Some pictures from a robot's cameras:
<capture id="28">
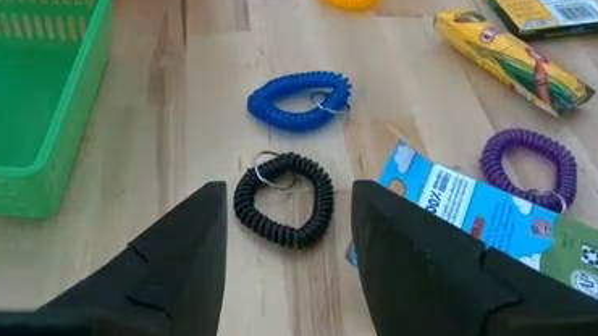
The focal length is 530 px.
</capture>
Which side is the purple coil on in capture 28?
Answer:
Right.
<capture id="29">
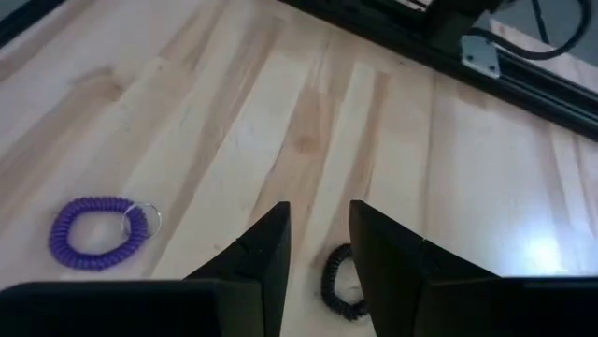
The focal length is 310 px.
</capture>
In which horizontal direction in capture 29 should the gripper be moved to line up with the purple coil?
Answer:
Left.
